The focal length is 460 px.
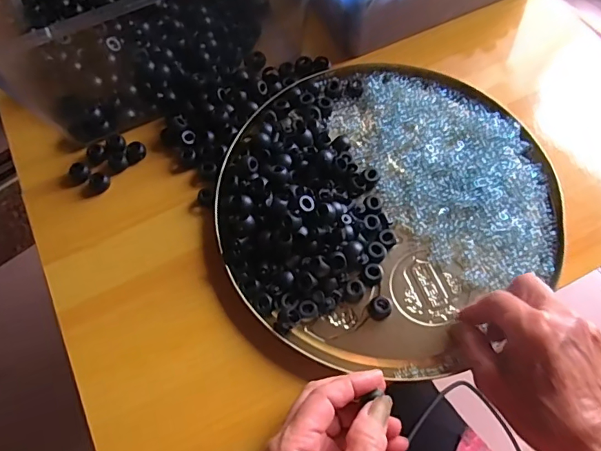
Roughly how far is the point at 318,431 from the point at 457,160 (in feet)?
0.861

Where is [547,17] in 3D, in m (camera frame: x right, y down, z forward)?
(0.655, -0.551, 1.213)

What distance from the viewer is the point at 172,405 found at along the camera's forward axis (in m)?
0.358

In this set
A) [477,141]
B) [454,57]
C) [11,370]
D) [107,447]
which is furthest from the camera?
[11,370]

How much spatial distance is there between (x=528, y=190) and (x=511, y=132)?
0.057 metres

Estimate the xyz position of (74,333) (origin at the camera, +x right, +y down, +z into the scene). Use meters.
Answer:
(-0.184, 0.088, 0.372)

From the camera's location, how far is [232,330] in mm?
377

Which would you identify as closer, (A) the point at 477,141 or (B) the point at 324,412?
(B) the point at 324,412

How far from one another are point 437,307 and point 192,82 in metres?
0.307

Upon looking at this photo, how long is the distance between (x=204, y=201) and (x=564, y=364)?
29.5 centimetres

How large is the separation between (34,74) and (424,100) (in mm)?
371

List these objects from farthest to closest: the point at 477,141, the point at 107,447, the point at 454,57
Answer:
the point at 454,57 → the point at 477,141 → the point at 107,447

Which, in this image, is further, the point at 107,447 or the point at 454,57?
the point at 454,57

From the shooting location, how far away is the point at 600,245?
39.7 cm

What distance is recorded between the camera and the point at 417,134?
1.410 ft

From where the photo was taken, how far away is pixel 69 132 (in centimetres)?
42.7

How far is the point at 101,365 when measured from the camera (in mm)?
365

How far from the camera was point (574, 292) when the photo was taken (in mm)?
913

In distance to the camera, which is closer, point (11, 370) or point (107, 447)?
point (107, 447)

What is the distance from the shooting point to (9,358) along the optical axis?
0.945 meters

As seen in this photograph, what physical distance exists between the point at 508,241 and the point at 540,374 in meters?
0.141

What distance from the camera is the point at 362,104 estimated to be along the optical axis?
1.466 ft

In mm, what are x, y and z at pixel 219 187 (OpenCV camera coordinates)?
(-72, -34, 406)
